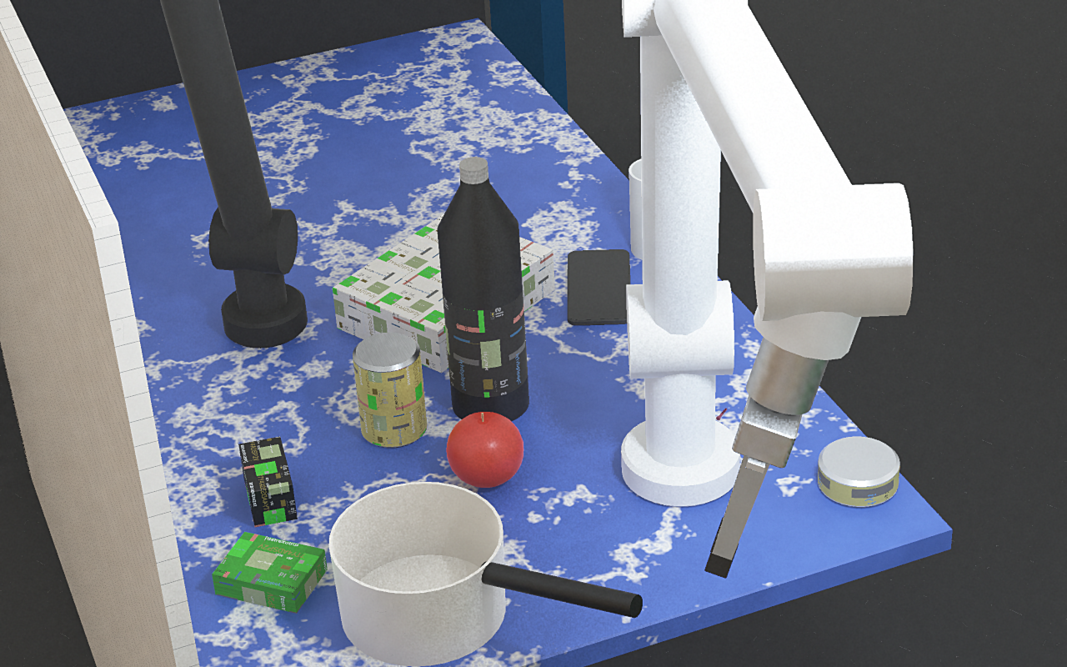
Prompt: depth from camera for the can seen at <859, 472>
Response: About 2.19 m

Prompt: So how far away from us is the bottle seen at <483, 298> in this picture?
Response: About 2.25 m

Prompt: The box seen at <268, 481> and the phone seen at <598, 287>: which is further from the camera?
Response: The phone

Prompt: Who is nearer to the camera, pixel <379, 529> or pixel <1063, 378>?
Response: Pixel <379, 529>

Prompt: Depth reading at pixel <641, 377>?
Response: About 2.15 m

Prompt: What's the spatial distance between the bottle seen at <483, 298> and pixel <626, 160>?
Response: About 1.88 m

